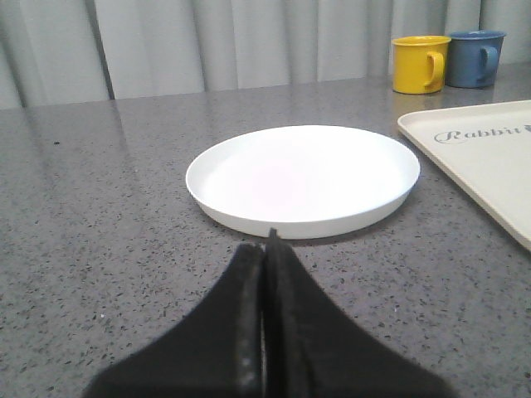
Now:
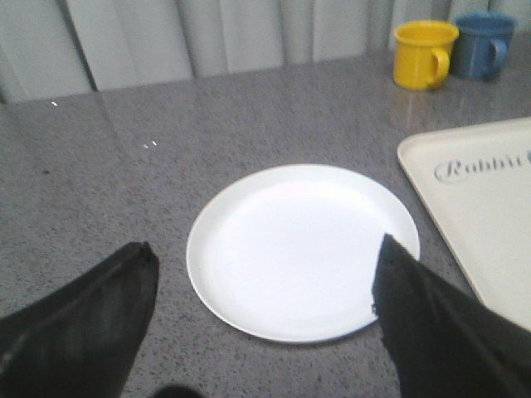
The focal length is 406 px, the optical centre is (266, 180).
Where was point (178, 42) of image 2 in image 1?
[194, 56]
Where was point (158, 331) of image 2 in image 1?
[149, 236]
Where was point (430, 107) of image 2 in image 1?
[428, 103]
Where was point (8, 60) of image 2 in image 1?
[36, 64]
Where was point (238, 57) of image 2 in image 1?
[248, 73]
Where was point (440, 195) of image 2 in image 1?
[441, 149]
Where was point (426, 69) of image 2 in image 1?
[423, 69]
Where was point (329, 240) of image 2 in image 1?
[329, 179]
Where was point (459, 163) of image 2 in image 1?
[458, 132]
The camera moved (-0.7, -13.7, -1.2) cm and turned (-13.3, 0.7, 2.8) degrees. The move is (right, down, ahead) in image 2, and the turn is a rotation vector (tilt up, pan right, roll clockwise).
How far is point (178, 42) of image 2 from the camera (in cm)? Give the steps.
In image 1: (194, 56)
Lens distortion: small
Corrected for the turn = (194, 56) rotated by (13.3, -0.7, -2.8) degrees = (172, -53)
Shift in y = -53 − 42 = -95 px
Pixels from centre = -53 − 180 = -233 px
Depth = (focal length × move down − pixels from centre × move ahead) / shift = (406 × (-13.7) − (-233) × (-1.2)) / (-95) = (-5562.2 − 279.6) / (-95) = -5841.8 / (-95) = 61.5 cm
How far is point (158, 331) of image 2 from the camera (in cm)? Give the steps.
In image 1: (149, 236)
Lens distortion: small
Corrected for the turn = (149, 236) rotated by (13.3, -0.7, -2.8) degrees = (145, 147)
Shift in y = 147 − 331 = -184 px
Pixels from centre = 147 − 180 = -33 px
Depth = (focal length × move down − pixels from centre × move ahead) / shift = (406 × (-13.7) − (-33) × (-1.2)) / (-184) = (-5562.2 − 39.6) / (-184) = -5601.8 / (-184) = 30.4 cm
